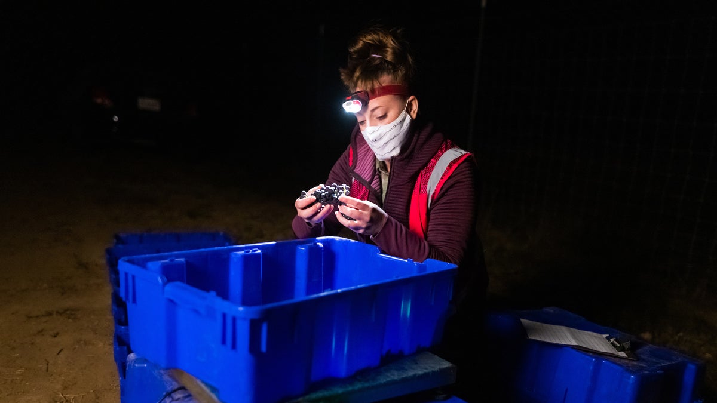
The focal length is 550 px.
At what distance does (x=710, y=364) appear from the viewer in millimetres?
3359

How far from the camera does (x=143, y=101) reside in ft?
30.0

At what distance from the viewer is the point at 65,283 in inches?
159

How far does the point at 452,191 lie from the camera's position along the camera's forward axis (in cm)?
200

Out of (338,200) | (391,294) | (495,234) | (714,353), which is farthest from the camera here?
(495,234)

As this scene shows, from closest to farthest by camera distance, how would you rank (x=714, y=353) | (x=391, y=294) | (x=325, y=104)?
(x=391, y=294) < (x=714, y=353) < (x=325, y=104)

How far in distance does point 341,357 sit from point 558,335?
1.14 meters

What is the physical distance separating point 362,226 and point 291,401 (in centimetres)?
65

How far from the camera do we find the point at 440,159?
2074mm

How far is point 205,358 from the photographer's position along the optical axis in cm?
120

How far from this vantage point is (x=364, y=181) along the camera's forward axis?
2.23 meters

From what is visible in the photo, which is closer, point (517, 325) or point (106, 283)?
point (517, 325)

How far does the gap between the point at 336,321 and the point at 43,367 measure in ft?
8.04

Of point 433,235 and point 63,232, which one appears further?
point 63,232

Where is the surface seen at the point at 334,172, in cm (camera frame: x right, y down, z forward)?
(-11, -13, 246)

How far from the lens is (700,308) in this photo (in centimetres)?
421

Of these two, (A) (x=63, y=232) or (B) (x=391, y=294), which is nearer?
(B) (x=391, y=294)

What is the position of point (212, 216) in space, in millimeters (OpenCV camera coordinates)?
(-1612, 165, 6074)

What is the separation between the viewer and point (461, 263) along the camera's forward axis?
1953 millimetres

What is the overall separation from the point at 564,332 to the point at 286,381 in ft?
4.37

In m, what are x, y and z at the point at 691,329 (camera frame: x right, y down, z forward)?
(2.32, 0.89, 3.83)

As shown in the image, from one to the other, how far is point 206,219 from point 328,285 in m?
4.36

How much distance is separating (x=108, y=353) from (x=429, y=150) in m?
2.25
